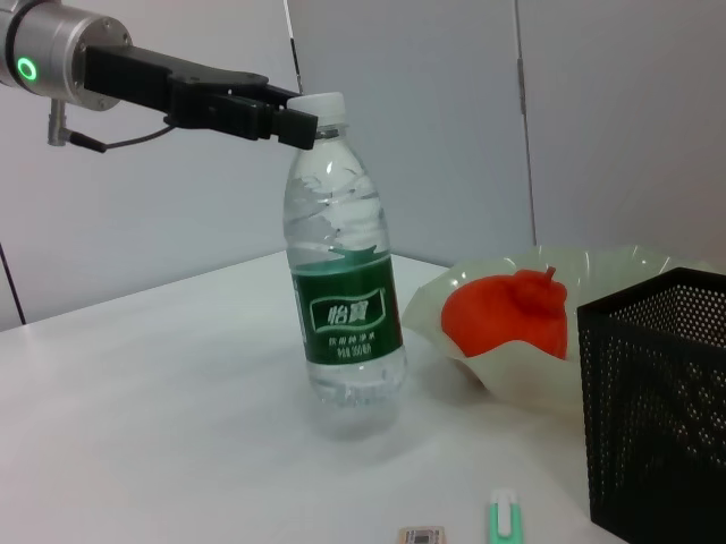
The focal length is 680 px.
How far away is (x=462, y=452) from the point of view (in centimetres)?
40.5

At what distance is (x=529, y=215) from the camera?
64.0 cm

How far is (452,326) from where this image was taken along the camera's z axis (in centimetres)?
47.1

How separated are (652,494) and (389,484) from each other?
0.144 m

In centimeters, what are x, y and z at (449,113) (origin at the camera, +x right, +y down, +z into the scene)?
(8.0, -16.1, 69.4)

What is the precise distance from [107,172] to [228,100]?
50.5 cm

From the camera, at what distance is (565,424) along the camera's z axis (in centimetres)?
41.9

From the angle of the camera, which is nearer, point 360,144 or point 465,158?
point 465,158

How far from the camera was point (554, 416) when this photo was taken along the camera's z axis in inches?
16.93

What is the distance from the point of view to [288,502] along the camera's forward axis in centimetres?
38.2

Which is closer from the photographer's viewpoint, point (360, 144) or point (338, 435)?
point (338, 435)

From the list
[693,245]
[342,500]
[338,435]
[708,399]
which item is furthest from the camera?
[693,245]

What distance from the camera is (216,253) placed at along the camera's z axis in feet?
2.984

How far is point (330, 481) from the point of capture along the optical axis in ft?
1.298

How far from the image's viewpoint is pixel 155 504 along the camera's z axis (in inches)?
15.70

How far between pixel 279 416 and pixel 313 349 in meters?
0.087

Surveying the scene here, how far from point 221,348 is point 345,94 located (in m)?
0.379

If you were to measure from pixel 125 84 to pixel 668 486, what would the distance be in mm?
343

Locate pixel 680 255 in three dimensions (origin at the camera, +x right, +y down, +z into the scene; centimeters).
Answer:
(23.1, -1.3, 51.9)

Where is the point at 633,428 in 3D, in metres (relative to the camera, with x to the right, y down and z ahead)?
(0.110, 0.065, 0.291)

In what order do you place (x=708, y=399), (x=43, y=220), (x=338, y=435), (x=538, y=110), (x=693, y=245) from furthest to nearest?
(x=43, y=220), (x=538, y=110), (x=693, y=245), (x=338, y=435), (x=708, y=399)

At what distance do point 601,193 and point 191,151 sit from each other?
0.522m

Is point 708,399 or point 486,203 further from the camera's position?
point 486,203
